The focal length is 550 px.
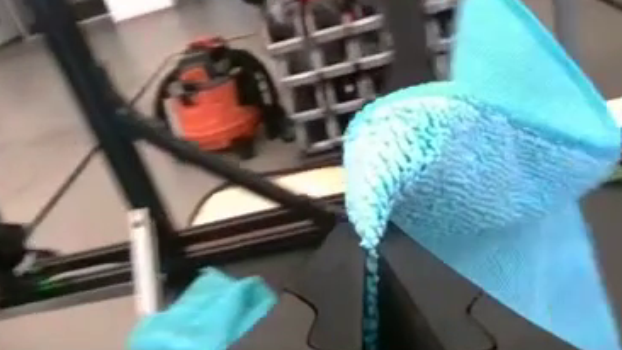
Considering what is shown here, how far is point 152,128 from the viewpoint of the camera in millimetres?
631

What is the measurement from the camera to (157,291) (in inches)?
26.09

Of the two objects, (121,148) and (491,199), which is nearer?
(491,199)

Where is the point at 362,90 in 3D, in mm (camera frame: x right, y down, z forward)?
(217, -355, 2313)

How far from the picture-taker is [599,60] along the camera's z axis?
105.77 inches

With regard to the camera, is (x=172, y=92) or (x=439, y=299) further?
(x=172, y=92)

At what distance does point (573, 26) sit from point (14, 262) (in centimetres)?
237.1

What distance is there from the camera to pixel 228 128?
2773mm

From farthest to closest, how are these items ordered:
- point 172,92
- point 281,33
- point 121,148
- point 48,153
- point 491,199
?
point 48,153 > point 172,92 > point 281,33 > point 121,148 > point 491,199

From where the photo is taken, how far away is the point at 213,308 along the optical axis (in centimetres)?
58.5

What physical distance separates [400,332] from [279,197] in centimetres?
60.5

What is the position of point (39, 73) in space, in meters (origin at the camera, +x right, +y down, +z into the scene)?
(-2.586, -0.965, 5.194)

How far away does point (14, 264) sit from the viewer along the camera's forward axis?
76.2 cm

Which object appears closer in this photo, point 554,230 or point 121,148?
point 554,230

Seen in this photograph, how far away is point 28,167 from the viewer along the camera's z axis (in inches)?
135.27

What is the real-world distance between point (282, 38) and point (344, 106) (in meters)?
0.382

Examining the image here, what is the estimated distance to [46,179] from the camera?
319.0cm

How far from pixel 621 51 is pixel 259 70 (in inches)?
71.12

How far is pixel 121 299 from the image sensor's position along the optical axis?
72.0 cm

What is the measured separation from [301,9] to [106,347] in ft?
5.707

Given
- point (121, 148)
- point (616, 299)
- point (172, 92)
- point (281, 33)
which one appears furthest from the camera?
point (172, 92)

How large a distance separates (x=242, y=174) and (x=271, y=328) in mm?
608

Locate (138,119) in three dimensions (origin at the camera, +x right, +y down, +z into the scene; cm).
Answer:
(-19.7, -6.3, 62.6)
